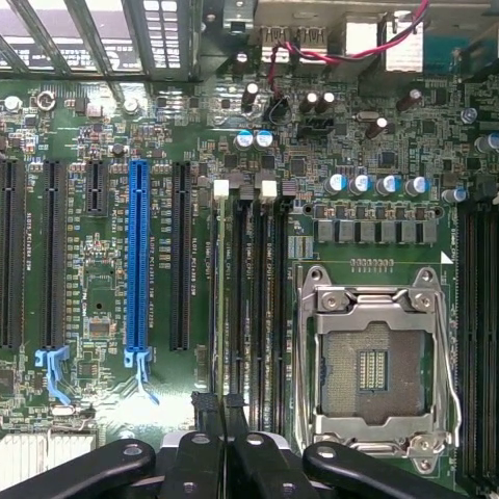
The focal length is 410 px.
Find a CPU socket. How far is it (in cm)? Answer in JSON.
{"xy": [373, 379], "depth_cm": 20.3}
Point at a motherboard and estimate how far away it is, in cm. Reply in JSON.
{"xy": [175, 241], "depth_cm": 20.1}
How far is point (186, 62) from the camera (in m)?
0.188
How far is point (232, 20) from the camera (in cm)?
18.1
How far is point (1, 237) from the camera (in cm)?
19.9
